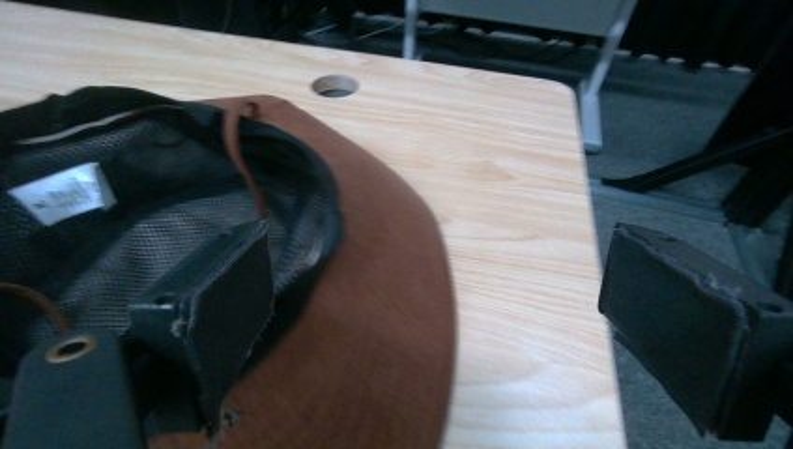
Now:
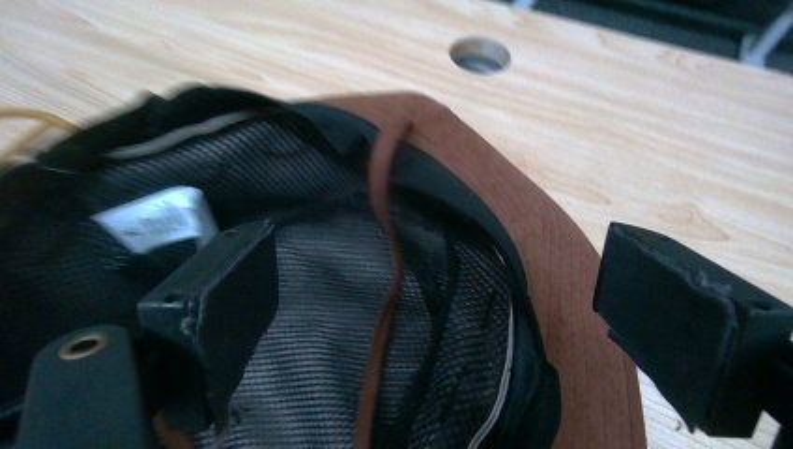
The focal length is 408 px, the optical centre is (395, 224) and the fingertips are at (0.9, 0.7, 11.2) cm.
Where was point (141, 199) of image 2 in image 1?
[48, 176]
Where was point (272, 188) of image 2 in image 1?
[161, 171]
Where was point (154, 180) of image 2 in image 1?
[59, 162]
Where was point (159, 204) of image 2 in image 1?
[64, 180]
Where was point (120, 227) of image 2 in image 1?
[31, 200]
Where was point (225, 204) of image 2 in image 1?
[122, 184]
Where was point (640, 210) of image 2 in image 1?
[453, 169]
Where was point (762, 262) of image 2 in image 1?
[536, 189]
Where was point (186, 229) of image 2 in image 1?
[88, 201]
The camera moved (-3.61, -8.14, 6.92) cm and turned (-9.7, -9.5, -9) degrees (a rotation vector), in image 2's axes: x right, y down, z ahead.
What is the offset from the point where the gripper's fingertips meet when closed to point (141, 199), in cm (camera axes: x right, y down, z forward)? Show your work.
Match in image 1: (48, 176)
Lens distortion: small
With the camera's turn undone = (48, 176) rotated by (9.7, 9.5, 9) degrees = (155, 68)
Shift in y = 68 - 199 = -131 px
Pixels from centre = 68 - 224 = -156 px
Depth = (focal length * move down - pixels from centre * move ahead) / shift = (408 * (-8.14) - (-156) * 6.92) / (-131) = (-3321.12 - (-1079.52)) / (-131) = -2241.6 / (-131) = 17.1 cm
Right of the camera ~ -10.8 cm
Down from the camera ~ -1.1 cm
From the fingertips = (right, down, depth) - fingertips = (-10.8, -1.1, 17.1) - (0.9, 0.7, 11.2) = (-11.7, -1.8, 5.9) cm
Between the fingers? no
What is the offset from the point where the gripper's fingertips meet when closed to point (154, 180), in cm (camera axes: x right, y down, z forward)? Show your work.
Match in image 1: (59, 162)
Lens distortion: small
With the camera's turn undone = (59, 162) rotated by (9.7, 9.5, 9) degrees = (164, 56)
Shift in y = 56 - 180 = -124 px
Pixels from centre = 56 - 224 = -168 px
Depth = (focal length * move down - pixels from centre * move ahead) / shift = (408 * (-8.14) - (-168) * 6.92) / (-124) = (-3321.12 - (-1162.56)) / (-124) = -2158.56 / (-124) = 17.4 cm
Right of the camera = (x - centre x) * depth / focal length = (154 - 395) * 17.4 / 408 = -10.3 cm
Down from the camera = (y - centre y) * depth / focal length = (180 - 224) * 17.4 / 408 = -1.9 cm
From the fingertips = (right, down, depth) - fingertips = (-10.3, -1.9, 17.4) - (0.9, 0.7, 11.2) = (-11.2, -2.6, 6.2) cm
Between the fingers? no
